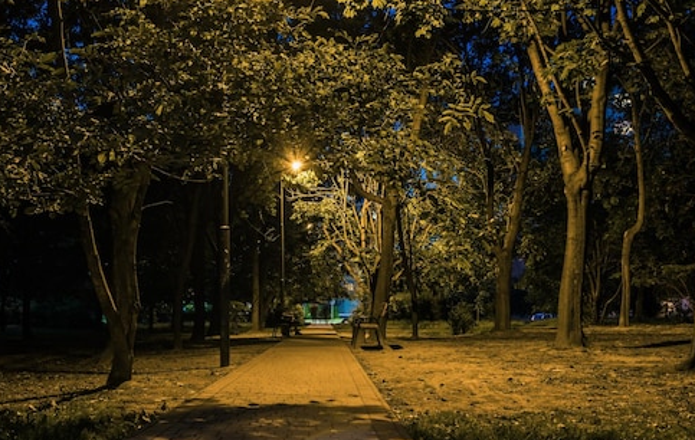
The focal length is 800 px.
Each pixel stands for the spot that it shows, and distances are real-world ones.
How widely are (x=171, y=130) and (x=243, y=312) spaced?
57.4 metres

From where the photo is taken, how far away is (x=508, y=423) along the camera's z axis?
31.2 feet

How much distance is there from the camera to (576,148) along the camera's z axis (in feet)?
71.6

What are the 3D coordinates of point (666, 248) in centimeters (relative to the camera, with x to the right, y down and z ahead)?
(1548, 135, 3957)

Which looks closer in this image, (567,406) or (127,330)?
(567,406)

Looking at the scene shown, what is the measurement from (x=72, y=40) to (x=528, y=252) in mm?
24968

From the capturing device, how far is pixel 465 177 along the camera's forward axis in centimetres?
3044

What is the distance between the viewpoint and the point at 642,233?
133 ft

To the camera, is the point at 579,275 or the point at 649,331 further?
the point at 649,331

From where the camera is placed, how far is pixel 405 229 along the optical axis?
1332 inches

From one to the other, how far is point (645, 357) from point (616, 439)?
969cm

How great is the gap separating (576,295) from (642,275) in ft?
77.3

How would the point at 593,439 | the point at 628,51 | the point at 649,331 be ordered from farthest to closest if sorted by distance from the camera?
the point at 649,331, the point at 628,51, the point at 593,439

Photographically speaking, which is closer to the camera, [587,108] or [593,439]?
[593,439]

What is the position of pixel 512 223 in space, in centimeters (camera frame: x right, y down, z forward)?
(589, 12, 2880)

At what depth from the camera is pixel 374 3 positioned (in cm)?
1358

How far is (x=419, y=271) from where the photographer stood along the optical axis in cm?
3503

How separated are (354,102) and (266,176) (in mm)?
1878

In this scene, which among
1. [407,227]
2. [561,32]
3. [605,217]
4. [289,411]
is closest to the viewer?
[289,411]

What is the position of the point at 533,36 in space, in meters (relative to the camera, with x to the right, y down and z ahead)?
(4.74, -4.69, 20.57)

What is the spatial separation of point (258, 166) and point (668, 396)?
7670mm

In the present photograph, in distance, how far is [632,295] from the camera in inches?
2030

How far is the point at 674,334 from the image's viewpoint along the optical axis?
23.6 meters
